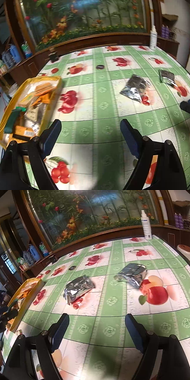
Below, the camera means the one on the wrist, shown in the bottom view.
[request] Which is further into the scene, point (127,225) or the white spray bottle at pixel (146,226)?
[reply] Point (127,225).
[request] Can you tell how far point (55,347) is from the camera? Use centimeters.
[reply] About 6.2 centimeters.
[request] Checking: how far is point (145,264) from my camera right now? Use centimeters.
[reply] About 24.2 centimeters.
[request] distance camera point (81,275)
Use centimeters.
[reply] About 31.7 centimeters.
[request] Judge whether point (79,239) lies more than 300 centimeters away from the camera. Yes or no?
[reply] No.
